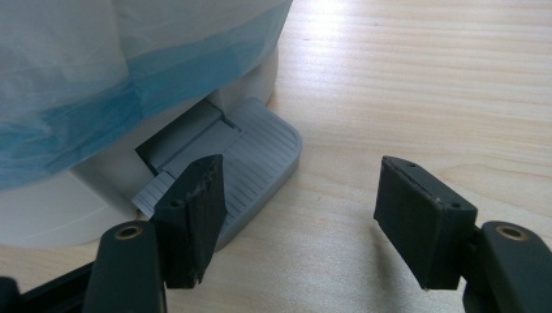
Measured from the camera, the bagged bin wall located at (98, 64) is 6 cm away.
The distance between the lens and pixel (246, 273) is 11 cm.
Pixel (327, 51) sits 18 cm from the camera.
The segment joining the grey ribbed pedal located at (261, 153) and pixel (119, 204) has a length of 5 cm.
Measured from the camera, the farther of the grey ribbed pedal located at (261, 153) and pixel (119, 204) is the grey ribbed pedal located at (261, 153).
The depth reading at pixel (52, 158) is 6 cm.
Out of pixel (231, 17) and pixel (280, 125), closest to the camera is pixel (231, 17).
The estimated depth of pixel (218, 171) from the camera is 9 cm.
